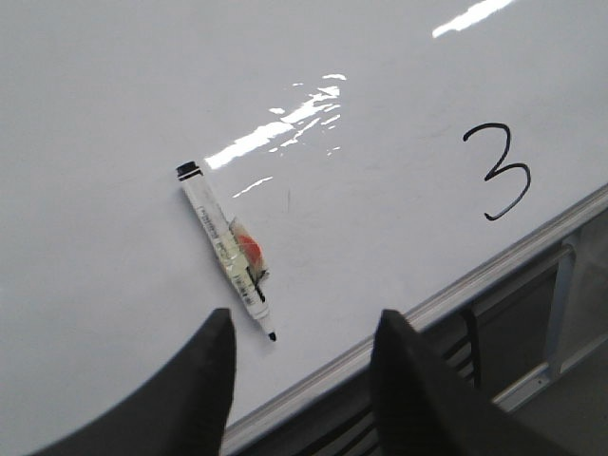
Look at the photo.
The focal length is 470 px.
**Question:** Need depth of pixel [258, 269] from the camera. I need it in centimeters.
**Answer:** Roughly 32.6 centimeters.

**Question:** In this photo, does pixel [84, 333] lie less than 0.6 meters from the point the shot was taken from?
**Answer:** yes

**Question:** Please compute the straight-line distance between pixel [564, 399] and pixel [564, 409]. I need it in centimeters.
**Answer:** Somewhere around 2.6 centimeters.

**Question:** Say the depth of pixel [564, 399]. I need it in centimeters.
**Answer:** Roughly 110.0 centimeters from the viewpoint.

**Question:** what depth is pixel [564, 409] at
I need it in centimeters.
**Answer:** Estimated at 108.3 centimeters.

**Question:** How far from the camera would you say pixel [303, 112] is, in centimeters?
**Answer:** Maybe 34.5 centimeters.

